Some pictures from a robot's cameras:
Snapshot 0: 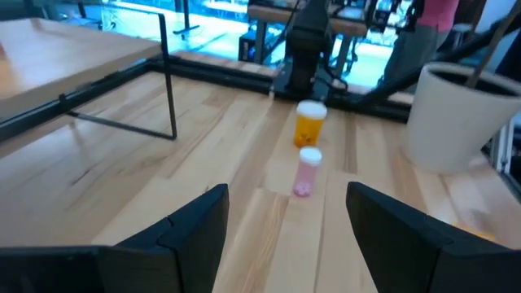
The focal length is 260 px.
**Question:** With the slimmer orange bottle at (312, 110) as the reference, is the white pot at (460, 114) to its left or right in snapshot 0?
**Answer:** right

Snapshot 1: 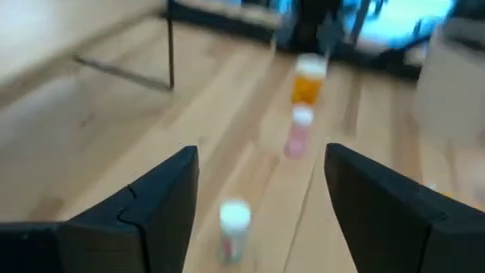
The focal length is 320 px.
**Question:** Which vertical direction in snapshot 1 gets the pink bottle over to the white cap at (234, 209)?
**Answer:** down

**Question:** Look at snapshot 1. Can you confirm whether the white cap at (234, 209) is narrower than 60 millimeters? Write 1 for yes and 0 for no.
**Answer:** 1

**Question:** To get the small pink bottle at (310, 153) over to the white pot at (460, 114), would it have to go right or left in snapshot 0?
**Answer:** right

